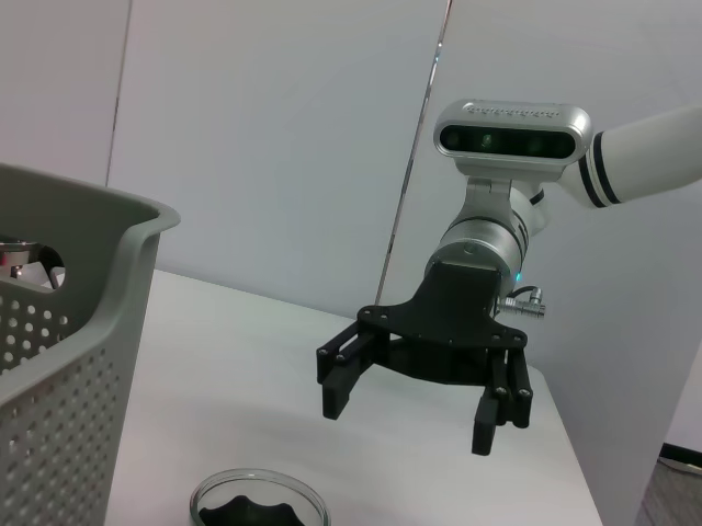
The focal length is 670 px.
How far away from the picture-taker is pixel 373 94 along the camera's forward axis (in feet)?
2.739

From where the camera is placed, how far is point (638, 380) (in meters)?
0.845

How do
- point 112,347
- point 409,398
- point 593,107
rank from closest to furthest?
point 112,347 → point 409,398 → point 593,107

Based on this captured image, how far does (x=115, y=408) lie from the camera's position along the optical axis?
12.27 inches

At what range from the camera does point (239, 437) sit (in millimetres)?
521

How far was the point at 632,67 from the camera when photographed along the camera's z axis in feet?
2.563

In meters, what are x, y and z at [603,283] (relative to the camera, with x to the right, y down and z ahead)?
(0.319, 0.019, 0.826)

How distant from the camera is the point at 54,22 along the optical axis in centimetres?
85.7

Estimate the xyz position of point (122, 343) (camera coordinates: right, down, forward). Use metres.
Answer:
(-0.099, 0.034, 0.300)

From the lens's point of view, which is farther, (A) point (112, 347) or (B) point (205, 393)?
(B) point (205, 393)

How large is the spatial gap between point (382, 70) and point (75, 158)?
16.61 inches

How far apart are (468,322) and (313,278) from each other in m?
0.535

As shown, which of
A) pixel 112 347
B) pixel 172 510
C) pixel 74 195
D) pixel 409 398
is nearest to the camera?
pixel 112 347

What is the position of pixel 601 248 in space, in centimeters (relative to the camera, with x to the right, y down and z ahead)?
(31.3, -2.4, 81.8)

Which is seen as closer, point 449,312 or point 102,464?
point 102,464

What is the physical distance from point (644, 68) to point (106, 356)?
0.719m

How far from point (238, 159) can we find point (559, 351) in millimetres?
482

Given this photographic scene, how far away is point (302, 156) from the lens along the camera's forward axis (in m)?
0.864

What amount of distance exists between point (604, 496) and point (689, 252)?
337 millimetres

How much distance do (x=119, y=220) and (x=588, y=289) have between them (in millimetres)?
643

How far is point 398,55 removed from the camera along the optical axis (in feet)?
2.693

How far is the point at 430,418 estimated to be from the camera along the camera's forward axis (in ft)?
2.084
